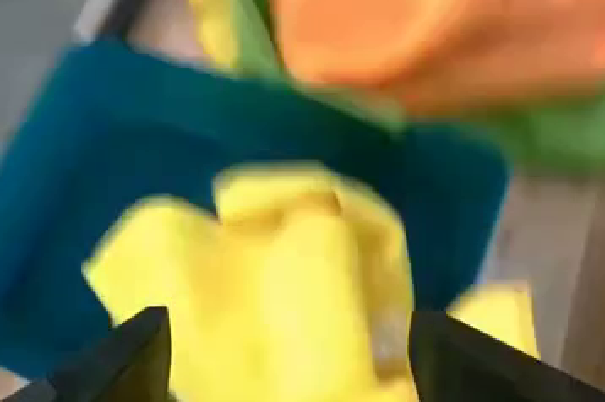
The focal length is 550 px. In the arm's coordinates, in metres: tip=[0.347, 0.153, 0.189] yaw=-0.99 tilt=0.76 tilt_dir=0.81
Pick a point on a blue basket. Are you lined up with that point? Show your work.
Blue basket: pixel (56, 186)
Going straight down, the gripper lands at: (333, 394)
Error right in the image ≈ -0.170 m
Error up in the image ≈ 0.139 m
Image right, in the arm's axes = (cos(yaw), sin(yaw)) = (cos(-0.99), sin(-0.99)) = (0.549, -0.836)
Image up, in the arm's axes = (-sin(yaw), cos(yaw)) = (0.836, 0.549)
Move = error right × image right + error up × image up = -0.170 × (0.549, -0.836) + 0.139 × (0.836, 0.549) = (0.023, 0.218) m
New position = tip + move = (0.347, 0.153) + (0.023, 0.218) = (0.370, 0.371) m
Distance to move = √(0.023² + 0.218²) = 0.219 m
Lined up (within 0.02 m)? 0.219 ≥ 0.02, so no
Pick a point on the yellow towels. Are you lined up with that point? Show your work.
Yellow towels: pixel (293, 313)
Going straight down, the gripper lands at: (333, 394)
Error right in the image ≈ -0.015 m
Error up in the image ≈ 0.035 m
Image right, in the arm's axes = (cos(yaw), sin(yaw)) = (cos(-0.99), sin(-0.99)) = (0.549, -0.836)
Image up, in the arm's axes = (-sin(yaw), cos(yaw)) = (0.836, 0.549)
Move = error right × image right + error up × image up = -0.015 × (0.549, -0.836) + 0.035 × (0.836, 0.549) = (0.021, 0.032) m
New position = tip + move = (0.347, 0.153) + (0.021, 0.032) = (0.368, 0.185) m
Distance to move = √(0.021² + 0.032²) = 0.038 m
Lined up (within 0.02 m)? 0.038 ≥ 0.02, so no
